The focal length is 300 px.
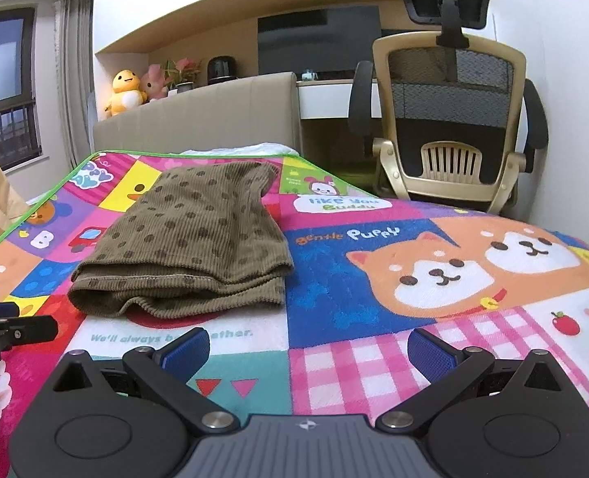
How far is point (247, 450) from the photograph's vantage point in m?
0.044

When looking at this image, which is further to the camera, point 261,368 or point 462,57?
point 462,57

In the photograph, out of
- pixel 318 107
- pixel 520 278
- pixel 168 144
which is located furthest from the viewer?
pixel 168 144

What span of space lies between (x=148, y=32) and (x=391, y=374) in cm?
208.4

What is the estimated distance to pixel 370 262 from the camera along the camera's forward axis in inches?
10.66

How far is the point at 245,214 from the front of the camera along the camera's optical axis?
0.284m

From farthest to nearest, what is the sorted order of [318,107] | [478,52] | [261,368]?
[318,107] → [478,52] → [261,368]

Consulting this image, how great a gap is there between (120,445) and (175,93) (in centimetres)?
188.9

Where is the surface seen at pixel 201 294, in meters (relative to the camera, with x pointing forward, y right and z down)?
(0.222, -0.072, 0.042)

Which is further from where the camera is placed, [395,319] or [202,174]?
[202,174]

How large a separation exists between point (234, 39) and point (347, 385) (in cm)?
202.8

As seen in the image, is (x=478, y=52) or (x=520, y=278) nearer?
(x=520, y=278)

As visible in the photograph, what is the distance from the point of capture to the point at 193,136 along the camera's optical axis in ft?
4.572

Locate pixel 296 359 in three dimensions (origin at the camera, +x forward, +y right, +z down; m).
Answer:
(0.164, 0.001, 0.069)

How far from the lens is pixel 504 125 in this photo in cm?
72.0

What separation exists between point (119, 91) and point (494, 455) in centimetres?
227.5

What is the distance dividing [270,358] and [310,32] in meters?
1.751

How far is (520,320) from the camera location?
0.173 metres

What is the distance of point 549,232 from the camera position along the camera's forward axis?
31.8 centimetres

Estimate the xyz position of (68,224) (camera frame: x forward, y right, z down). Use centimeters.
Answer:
(43.6, -40.9, -3.3)

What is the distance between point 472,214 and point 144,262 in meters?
0.402

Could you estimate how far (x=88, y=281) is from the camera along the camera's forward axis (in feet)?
0.683

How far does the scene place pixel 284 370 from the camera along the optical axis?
0.157 meters
